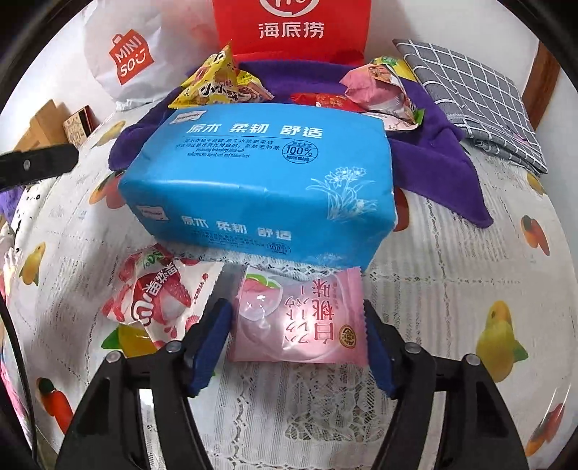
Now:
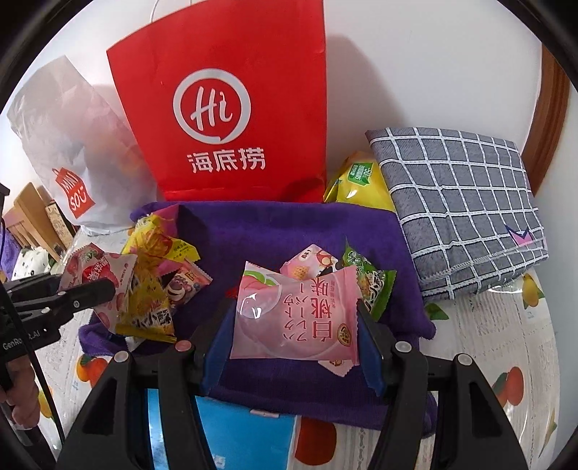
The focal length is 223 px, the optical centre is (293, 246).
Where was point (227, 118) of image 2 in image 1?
[301, 0]
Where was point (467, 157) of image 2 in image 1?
[472, 73]
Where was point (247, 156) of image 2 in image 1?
[310, 28]
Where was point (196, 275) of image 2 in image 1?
[260, 91]
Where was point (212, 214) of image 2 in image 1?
[270, 68]
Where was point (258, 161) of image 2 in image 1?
[318, 32]
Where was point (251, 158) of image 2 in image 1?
[312, 29]
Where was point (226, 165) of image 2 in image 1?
[291, 33]
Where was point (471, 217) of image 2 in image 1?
[477, 105]
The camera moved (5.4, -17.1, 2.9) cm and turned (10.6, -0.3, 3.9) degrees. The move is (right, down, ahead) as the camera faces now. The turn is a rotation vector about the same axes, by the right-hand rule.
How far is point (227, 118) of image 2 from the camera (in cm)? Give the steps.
In image 1: (301, 0)
Lens distortion: too large to triangulate
Estimated depth ≈ 18.5 cm
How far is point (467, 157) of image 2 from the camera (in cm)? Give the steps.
In image 1: (472, 73)
Lens distortion: too large to triangulate
Estimated depth ≈ 23.9 cm
